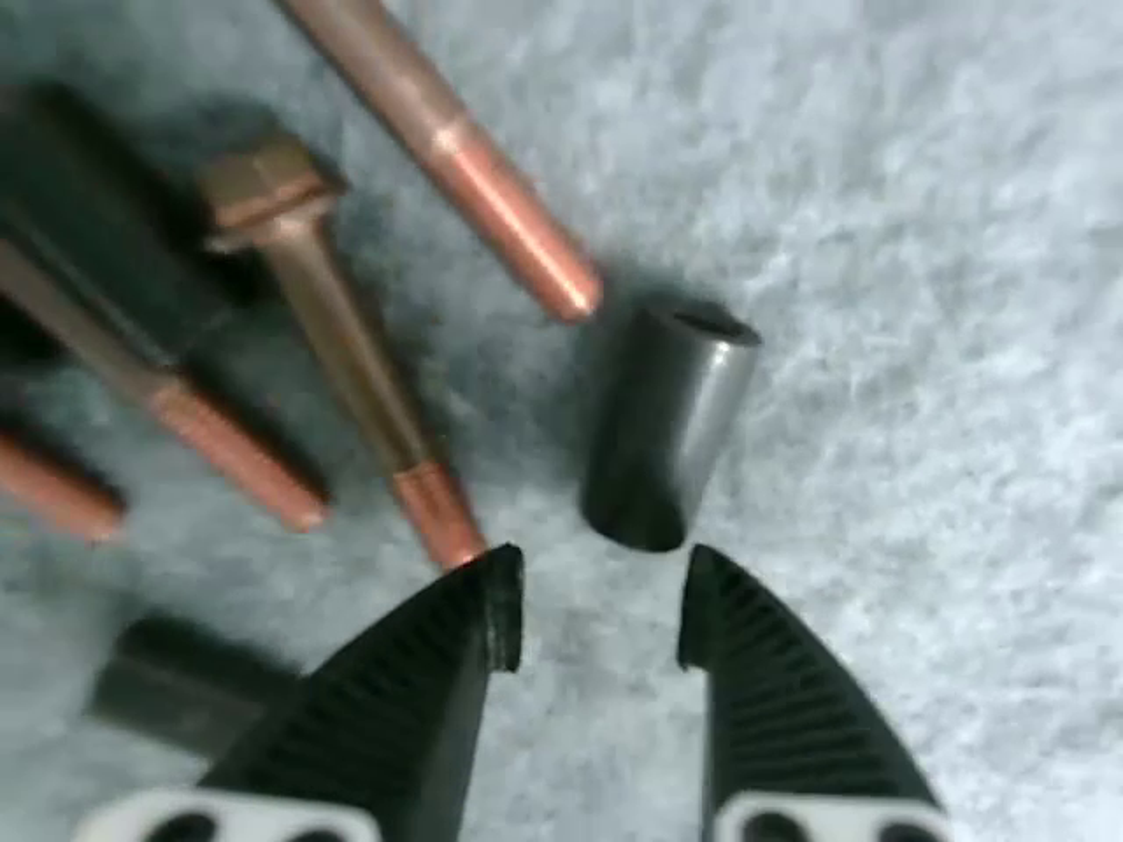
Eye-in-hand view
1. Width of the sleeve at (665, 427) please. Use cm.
2.0
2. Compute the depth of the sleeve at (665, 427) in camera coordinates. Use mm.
106
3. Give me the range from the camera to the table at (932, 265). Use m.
0.109
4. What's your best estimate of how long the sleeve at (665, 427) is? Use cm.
3.7
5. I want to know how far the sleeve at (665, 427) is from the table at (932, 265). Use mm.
43
